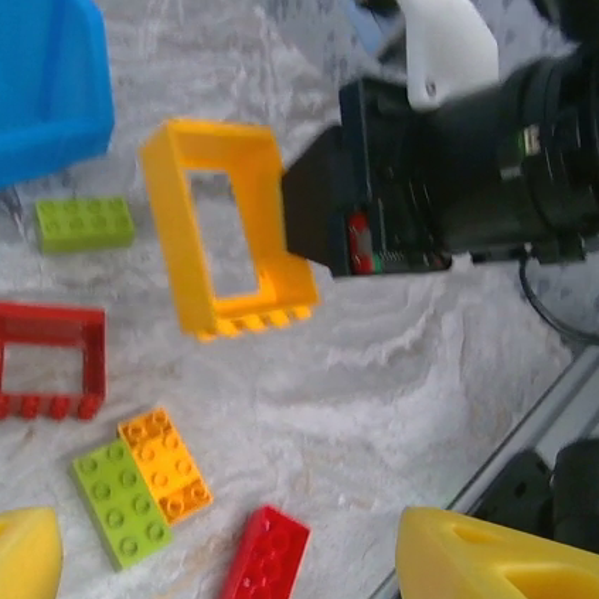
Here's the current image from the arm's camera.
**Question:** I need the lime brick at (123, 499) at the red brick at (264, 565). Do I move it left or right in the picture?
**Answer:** right

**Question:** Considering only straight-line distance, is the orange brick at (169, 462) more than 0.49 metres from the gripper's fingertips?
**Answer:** no

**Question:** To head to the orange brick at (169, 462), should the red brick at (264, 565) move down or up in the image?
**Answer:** up

